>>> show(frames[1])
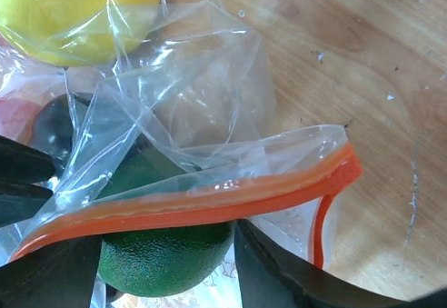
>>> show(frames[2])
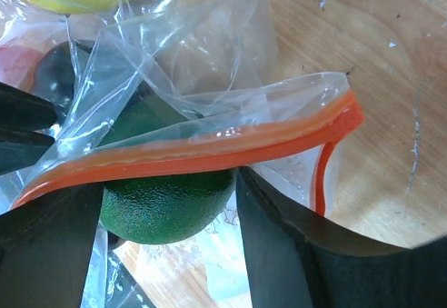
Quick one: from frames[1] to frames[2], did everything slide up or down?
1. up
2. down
1.
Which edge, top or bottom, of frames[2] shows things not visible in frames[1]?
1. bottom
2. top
1.
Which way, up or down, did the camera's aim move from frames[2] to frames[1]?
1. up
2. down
1.
